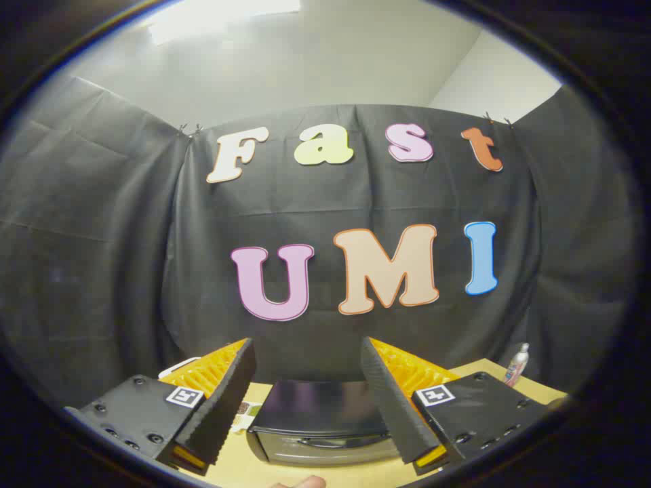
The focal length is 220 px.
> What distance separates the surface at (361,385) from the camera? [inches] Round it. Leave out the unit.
18
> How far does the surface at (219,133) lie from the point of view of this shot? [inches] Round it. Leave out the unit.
36
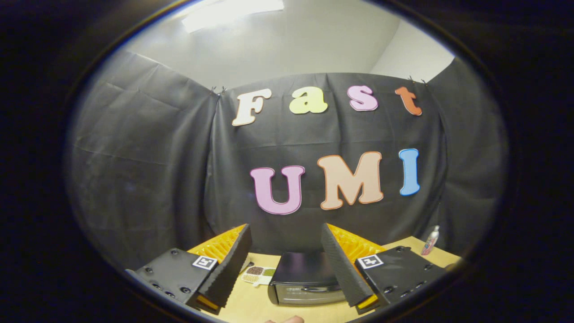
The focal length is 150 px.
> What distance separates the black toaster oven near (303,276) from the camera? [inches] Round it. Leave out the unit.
14
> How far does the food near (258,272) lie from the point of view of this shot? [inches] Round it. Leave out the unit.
20
